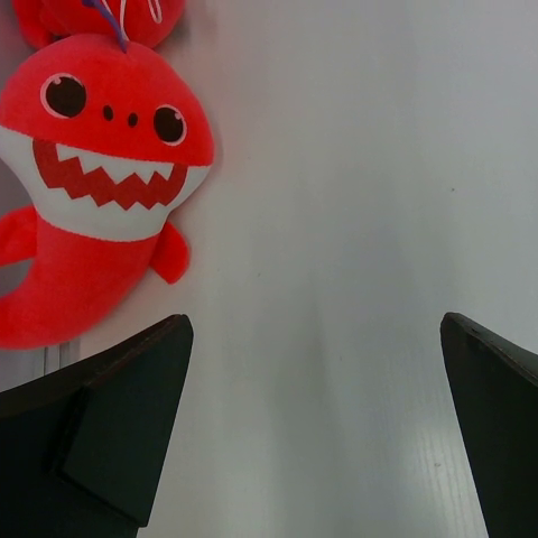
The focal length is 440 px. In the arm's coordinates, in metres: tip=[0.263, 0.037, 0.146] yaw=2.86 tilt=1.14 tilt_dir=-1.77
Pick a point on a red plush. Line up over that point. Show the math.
Red plush: pixel (102, 133)
Where the gripper would land: (355, 353)
Offset right in the picture ≈ -0.124 m
Offset up in the picture ≈ 0.111 m
Picture right, in the arm's axes = (cos(yaw), sin(yaw)) = (cos(2.86), sin(2.86)) = (-0.961, 0.278)
Picture up, in the arm's axes = (-sin(yaw), cos(yaw)) = (-0.278, -0.961)
Move = offset right * picture right + offset up * picture up = -0.124 * (-0.961, 0.278) + 0.111 * (-0.278, -0.961) = (0.088, -0.141) m
Goal = tip + move = (0.263, 0.037) + (0.088, -0.141) = (0.351, -0.104) m
Distance to move = sqrt(0.088^2 + (-0.141)^2) = 0.166 m
Already lined up (within 0.02 m)? 0.166 >= 0.02, so no
